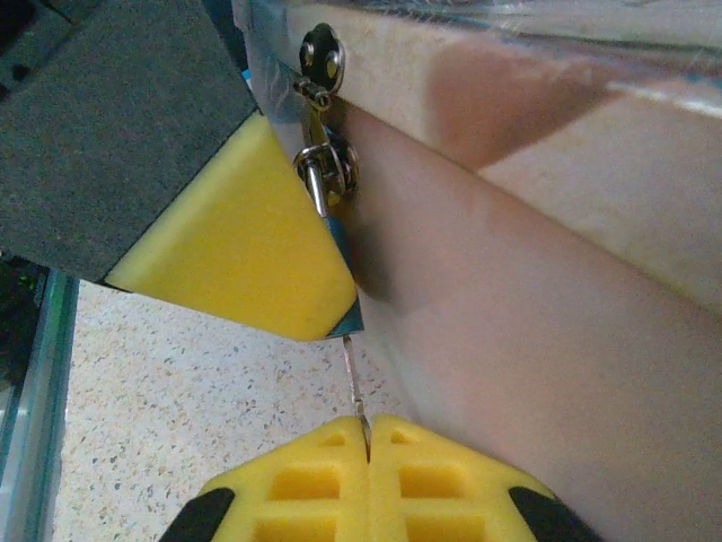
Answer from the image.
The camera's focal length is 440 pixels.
Comparing the pink tin at pixel [542, 339] and the small round metal fitting at pixel [319, 51], the more distant object is the small round metal fitting.
The estimated depth of the padlock at pixel [327, 175] from the camera is 9.6 cm.
Ranking the spot at [274, 396] and the spot at [9, 173] by depth, the farther comes out as the spot at [274, 396].
